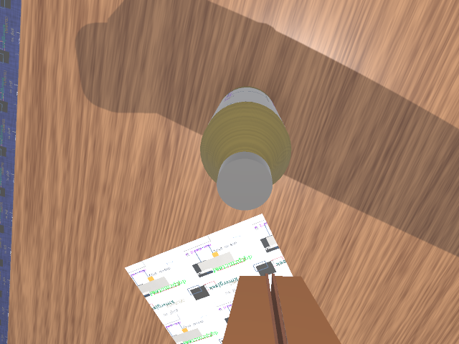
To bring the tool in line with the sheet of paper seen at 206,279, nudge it left.
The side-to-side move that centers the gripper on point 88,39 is 0.17 metres left.
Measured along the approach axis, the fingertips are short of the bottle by 0.12 metres.
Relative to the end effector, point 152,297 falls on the left.
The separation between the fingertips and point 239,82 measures 0.30 metres.
